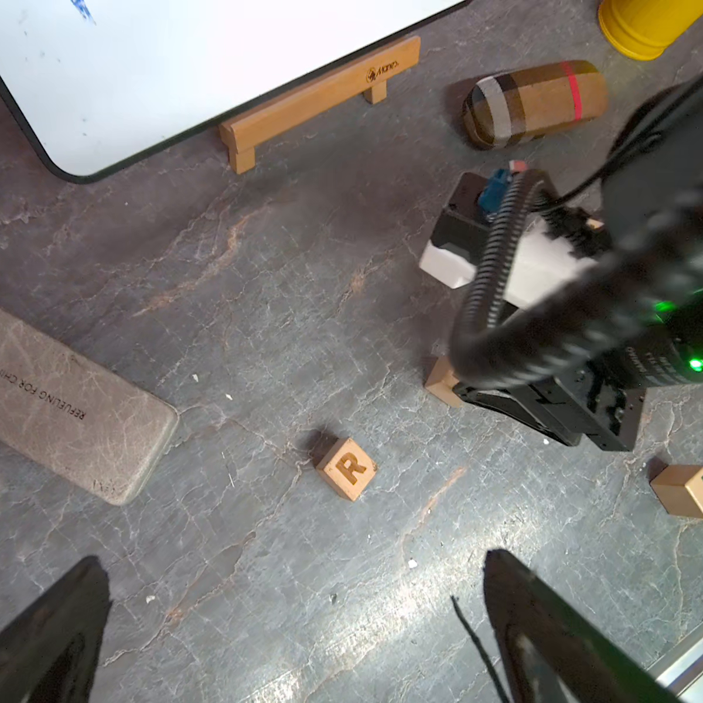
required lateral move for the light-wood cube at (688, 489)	right
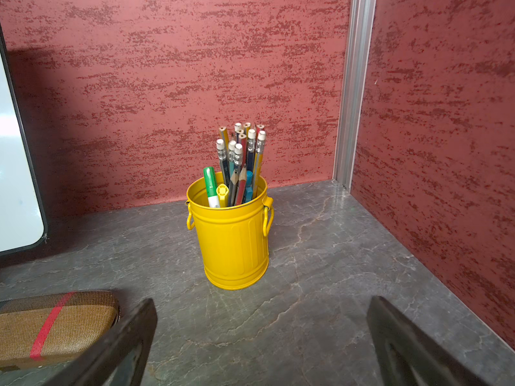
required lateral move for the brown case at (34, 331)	left
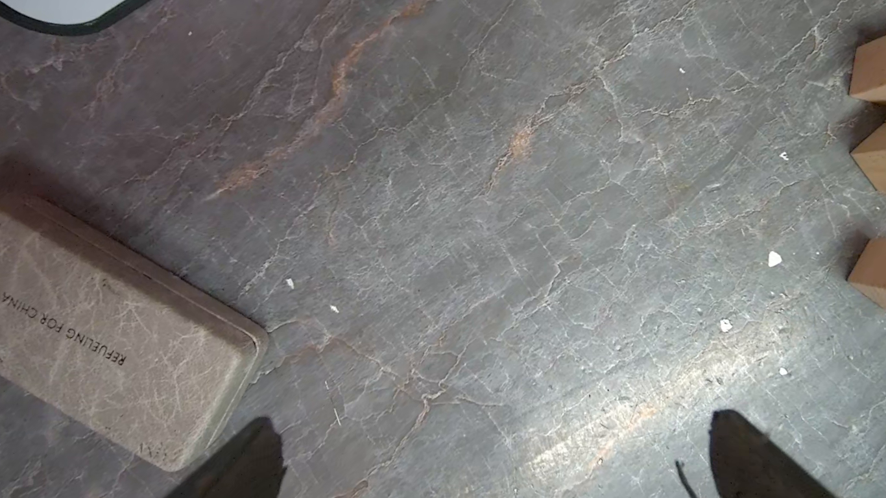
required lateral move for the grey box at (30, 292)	left
